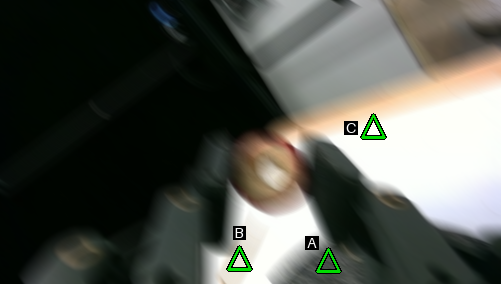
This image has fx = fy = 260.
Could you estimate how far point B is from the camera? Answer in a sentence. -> I'd say 33.0 cm.
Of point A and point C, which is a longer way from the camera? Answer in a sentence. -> Point C is further away.
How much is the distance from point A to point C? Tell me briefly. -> Around 21.0 cm, point to point.
